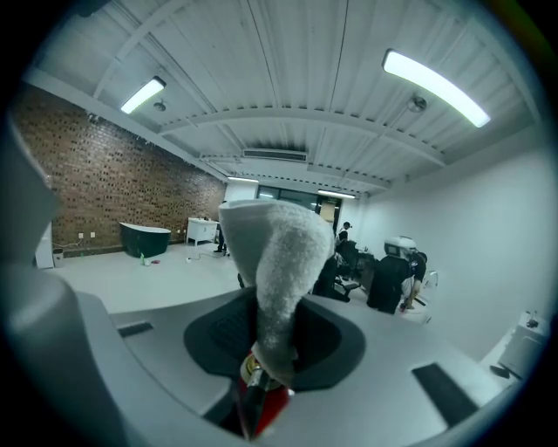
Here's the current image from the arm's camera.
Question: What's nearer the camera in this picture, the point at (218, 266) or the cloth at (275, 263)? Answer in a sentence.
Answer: Pretty sure it's the cloth at (275, 263).

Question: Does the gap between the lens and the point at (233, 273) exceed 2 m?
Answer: Yes.

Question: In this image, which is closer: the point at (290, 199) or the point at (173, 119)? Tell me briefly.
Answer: The point at (173, 119).

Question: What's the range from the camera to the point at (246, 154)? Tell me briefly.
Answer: Roughly 2.7 m from the viewpoint.

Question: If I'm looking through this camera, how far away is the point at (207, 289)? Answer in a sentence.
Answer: The point at (207, 289) sits about 1.8 m away.

